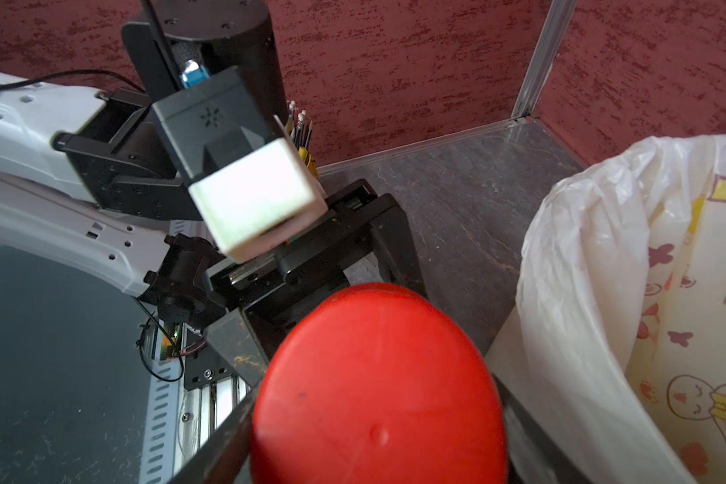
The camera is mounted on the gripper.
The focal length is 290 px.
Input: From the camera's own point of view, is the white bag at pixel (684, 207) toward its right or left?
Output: right
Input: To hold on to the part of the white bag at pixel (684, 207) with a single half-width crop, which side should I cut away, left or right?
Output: left
